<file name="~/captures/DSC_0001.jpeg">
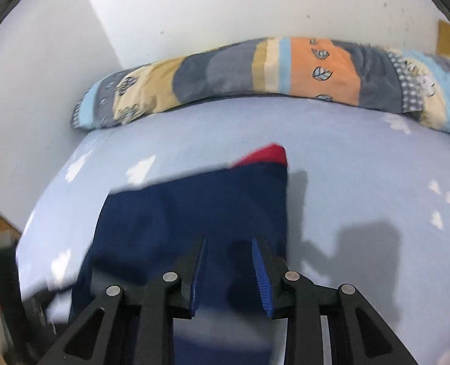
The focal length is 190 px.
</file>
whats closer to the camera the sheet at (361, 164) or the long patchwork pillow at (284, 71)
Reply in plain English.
Between the sheet at (361, 164) and the long patchwork pillow at (284, 71), the one that comes first in depth is the sheet.
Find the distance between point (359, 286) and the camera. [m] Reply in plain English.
The camera is separated from point (359, 286) by 0.143 metres.
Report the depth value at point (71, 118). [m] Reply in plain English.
In this image, the depth of point (71, 118) is roughly 0.621 metres.
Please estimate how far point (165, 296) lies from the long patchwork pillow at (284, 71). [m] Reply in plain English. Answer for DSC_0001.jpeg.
The real-world distance between point (165, 296) and the long patchwork pillow at (284, 71) is approximately 0.448 metres.
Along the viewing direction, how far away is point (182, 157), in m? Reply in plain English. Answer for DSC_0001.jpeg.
Point (182, 157) has a depth from the camera of 0.354 metres.
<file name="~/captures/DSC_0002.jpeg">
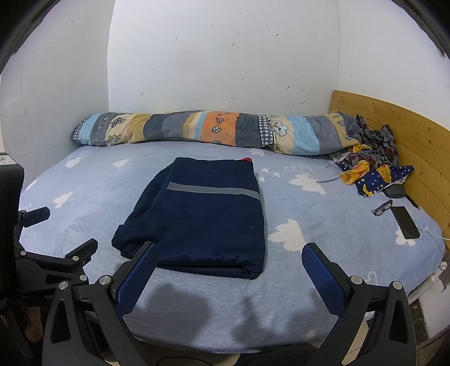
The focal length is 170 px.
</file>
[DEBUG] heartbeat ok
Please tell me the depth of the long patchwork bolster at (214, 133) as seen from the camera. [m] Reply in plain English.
From where the picture was taken, the long patchwork bolster at (214, 133) is about 0.764 metres away.
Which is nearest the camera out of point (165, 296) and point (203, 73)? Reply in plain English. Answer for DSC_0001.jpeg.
Of point (165, 296) and point (203, 73), the one in front from the camera's view is point (165, 296).
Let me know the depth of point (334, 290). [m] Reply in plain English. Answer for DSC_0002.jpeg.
Measured from the camera, point (334, 290) is 0.065 metres away.
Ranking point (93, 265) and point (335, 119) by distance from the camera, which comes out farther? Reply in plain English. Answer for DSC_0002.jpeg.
Of point (93, 265) and point (335, 119), the one farther from the camera is point (335, 119).
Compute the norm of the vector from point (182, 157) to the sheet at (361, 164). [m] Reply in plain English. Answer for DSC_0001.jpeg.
From point (182, 157) to the sheet at (361, 164) it is 0.313 metres.
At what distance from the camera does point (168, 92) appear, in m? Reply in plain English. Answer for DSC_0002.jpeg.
Point (168, 92) lies at roughly 1.100 metres from the camera.
